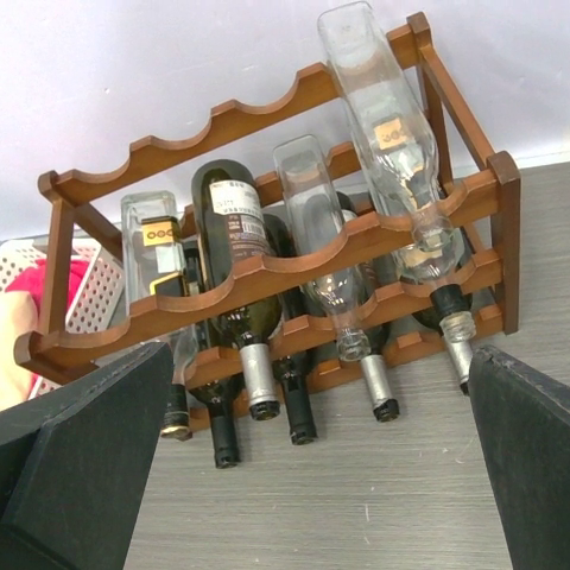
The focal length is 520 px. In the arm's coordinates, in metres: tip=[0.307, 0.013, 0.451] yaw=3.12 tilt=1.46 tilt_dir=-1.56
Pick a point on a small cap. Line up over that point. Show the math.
Small cap: at (386, 412)
Where the gripper would land: (450, 544)
Error right in the image ≈ -0.047 m
Error up in the image ≈ 0.126 m
Image right, in the arm's axes = (cos(yaw), sin(yaw)) = (cos(3.12), sin(3.12)) = (-1.000, 0.022)
Image up, in the arm's axes = (-sin(yaw), cos(yaw)) = (-0.022, -1.000)
Move = error right × image right + error up × image up = -0.047 × (-1.000, 0.022) + 0.126 × (-0.022, -1.000) = (0.044, -0.127) m
Target = tip + move = (0.307, 0.013) + (0.044, -0.127) = (0.351, -0.114) m
Distance to move = √(0.044² + (-0.127)²) = 0.134 m
Lined up to begin with (within 0.02 m)? 0.134 ≥ 0.02, so no
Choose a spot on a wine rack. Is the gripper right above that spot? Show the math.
Wine rack: at (57, 353)
Where the gripper would land: (450, 544)
Error right in the image ≈ -0.289 m
Error up in the image ≈ 0.130 m
Image right, in the arm's axes = (cos(yaw), sin(yaw)) = (cos(3.12), sin(3.12)) = (-1.000, 0.022)
Image up, in the arm's axes = (-sin(yaw), cos(yaw)) = (-0.022, -1.000)
Move = error right × image right + error up × image up = -0.289 × (-1.000, 0.022) + 0.130 × (-0.022, -1.000) = (0.286, -0.136) m
Target = tip + move = (0.307, 0.013) + (0.286, -0.136) = (0.593, -0.123) m
Distance to move = √(0.286² + (-0.136)²) = 0.317 m
Lined up (within 0.02 m)? 0.317 ≥ 0.02, so no
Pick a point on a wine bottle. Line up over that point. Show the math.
Wine bottle: at (226, 196)
Where the gripper would land: (450, 544)
Error right in the image ≈ -0.173 m
Error up in the image ≈ 0.319 m
Image right, in the arm's axes = (cos(yaw), sin(yaw)) = (cos(3.12), sin(3.12)) = (-1.000, 0.022)
Image up, in the arm's axes = (-sin(yaw), cos(yaw)) = (-0.022, -1.000)
Move = error right × image right + error up × image up = -0.173 × (-1.000, 0.022) + 0.319 × (-0.022, -1.000) = (0.166, -0.323) m
Target = tip + move = (0.307, 0.013) + (0.166, -0.323) = (0.473, -0.310) m
Distance to move = √(0.166² + (-0.323)²) = 0.363 m
Lined up to begin with (within 0.02 m)? 0.363 ≥ 0.02, so no
